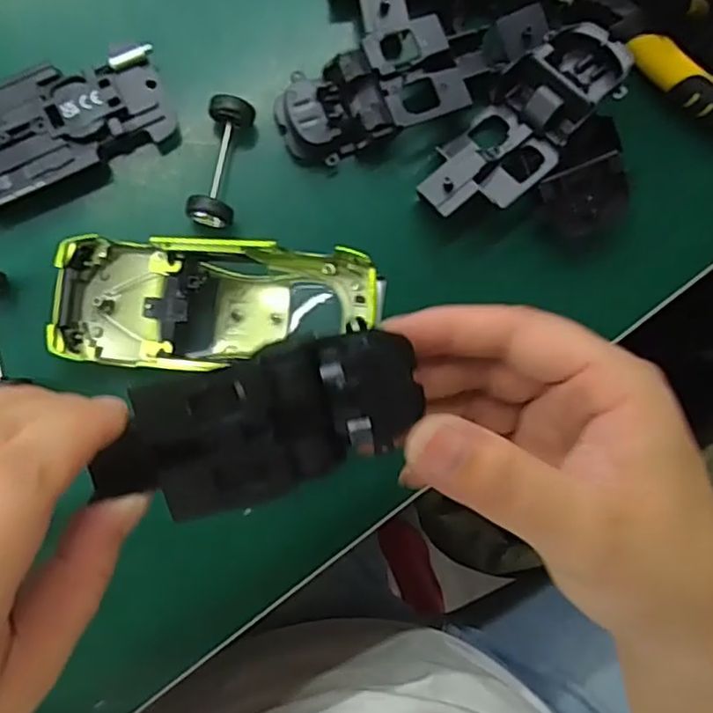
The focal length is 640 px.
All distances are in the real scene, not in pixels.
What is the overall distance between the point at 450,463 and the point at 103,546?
10.0 centimetres

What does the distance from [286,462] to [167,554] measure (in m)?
0.117

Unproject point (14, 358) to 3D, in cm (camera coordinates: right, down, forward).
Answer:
(-14.1, 0.1, 26.2)

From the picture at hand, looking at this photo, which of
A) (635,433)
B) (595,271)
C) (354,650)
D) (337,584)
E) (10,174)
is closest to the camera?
(635,433)

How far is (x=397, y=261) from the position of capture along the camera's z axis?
295mm

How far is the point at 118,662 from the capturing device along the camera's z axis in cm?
27.1

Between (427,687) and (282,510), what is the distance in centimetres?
16.4

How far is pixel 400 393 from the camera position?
0.193 m

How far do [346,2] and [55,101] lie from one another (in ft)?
0.440

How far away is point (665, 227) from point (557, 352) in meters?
0.159

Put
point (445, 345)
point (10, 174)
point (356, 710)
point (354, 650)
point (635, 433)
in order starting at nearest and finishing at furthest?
1. point (635, 433)
2. point (445, 345)
3. point (10, 174)
4. point (356, 710)
5. point (354, 650)

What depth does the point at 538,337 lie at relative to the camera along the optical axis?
0.194 meters

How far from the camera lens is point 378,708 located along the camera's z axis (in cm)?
33.6

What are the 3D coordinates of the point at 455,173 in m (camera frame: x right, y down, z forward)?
(0.044, -0.081, 0.281)

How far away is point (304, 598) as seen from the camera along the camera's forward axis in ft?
1.662

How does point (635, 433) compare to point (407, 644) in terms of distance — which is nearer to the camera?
point (635, 433)

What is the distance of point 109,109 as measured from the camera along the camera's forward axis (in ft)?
0.875

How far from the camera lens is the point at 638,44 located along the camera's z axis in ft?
0.959

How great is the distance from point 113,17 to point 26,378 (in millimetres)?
264

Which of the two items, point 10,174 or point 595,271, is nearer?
point 10,174

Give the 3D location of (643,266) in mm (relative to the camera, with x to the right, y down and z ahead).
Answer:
(137, -43, 304)

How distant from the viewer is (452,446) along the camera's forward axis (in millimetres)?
159

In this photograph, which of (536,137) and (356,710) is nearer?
(536,137)
